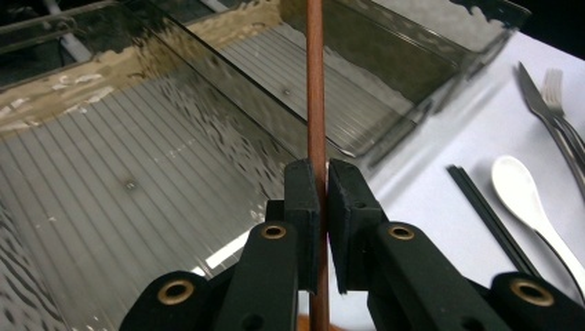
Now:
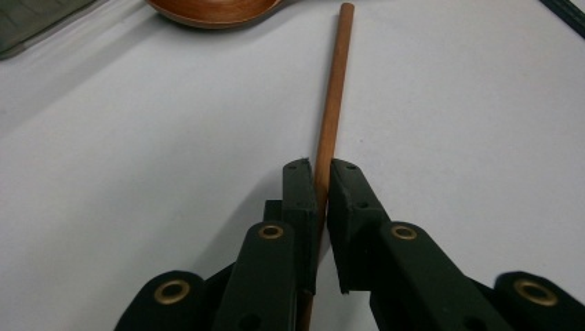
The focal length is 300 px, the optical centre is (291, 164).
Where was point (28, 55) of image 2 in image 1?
out of view
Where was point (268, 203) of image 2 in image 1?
on the gripper
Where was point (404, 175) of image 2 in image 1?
out of view
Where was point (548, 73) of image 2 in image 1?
out of view
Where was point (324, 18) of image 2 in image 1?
out of view
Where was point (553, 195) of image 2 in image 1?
out of view
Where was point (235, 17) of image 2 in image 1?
out of view
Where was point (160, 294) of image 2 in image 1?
on the gripper
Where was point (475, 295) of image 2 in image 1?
on the gripper
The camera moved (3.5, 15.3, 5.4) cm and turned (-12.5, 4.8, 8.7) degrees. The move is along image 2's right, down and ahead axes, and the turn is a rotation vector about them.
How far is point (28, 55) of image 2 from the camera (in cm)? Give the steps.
In image 1: out of view, so can't triangulate
Depth by eye ≈ 12.9 cm
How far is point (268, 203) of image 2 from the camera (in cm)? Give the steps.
In image 1: it moves with the camera, so can't triangulate
Depth by eye ≈ 8.8 cm
